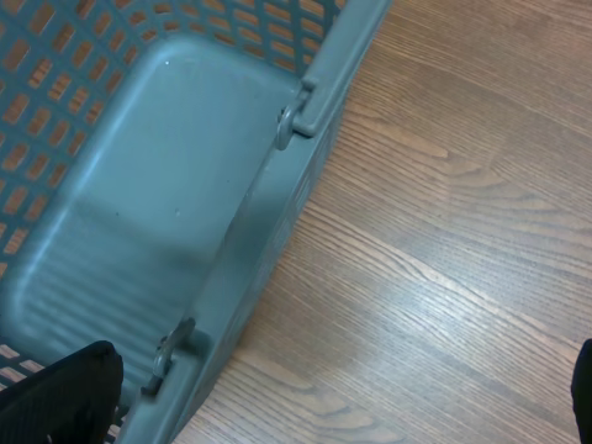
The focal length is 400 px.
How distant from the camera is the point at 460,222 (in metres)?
0.410

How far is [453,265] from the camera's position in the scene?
403 mm

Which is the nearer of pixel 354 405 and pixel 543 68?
pixel 354 405

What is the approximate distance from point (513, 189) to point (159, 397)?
0.400 metres

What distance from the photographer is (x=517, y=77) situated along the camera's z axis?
43.2 centimetres

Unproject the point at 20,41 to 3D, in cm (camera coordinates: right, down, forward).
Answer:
(-21.3, -14.1, 33.1)

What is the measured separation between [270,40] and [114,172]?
22.0 cm

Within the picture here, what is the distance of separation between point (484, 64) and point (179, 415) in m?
0.463

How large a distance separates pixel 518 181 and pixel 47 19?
0.461 meters

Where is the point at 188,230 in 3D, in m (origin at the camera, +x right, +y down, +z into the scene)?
(-0.112, 0.008, 0.432)

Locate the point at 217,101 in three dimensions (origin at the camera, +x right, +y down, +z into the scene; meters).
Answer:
(-0.086, -0.134, 0.455)

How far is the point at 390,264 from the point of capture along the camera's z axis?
1.348 ft

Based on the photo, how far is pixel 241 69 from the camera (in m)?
0.458

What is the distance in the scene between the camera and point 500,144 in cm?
42.0

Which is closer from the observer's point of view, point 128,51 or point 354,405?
point 354,405

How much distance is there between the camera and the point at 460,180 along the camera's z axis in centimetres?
41.8

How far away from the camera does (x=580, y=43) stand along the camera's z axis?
0.431m

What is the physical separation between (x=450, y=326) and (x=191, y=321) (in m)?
0.320

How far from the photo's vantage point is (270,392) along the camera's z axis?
403 mm

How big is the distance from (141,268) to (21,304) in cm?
12.3

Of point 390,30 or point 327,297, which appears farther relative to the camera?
point 390,30
